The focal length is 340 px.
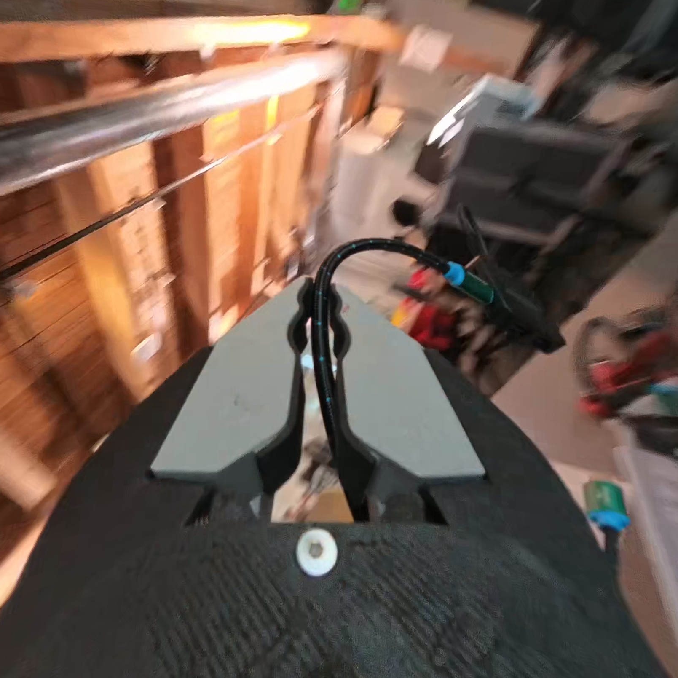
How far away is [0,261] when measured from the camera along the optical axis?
6.644 feet

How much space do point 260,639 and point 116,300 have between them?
10.891ft

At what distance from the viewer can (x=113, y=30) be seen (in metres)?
1.495

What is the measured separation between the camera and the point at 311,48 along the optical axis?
397.1cm

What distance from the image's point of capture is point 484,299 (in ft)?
0.576

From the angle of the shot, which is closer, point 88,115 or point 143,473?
point 143,473

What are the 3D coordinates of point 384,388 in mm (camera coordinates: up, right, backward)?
(-11, 11, -84)

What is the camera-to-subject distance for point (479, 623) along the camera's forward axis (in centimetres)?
4.7

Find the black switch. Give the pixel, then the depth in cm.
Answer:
(529, 326), 19.3 cm

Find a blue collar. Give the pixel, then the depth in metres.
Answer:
[609,519], 0.303 metres

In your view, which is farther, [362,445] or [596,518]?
[596,518]

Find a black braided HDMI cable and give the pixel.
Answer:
(321, 348)

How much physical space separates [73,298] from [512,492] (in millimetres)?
3442

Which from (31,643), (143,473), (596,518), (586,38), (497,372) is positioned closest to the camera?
(31,643)

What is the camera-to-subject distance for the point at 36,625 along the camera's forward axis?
44 mm

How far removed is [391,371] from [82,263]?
3298mm

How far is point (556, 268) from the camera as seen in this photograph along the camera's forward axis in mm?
2324

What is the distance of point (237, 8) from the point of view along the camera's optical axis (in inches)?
95.12

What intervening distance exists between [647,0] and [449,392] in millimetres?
1979

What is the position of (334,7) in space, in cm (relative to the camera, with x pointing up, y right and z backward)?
(398.2, -5.5, -377.1)
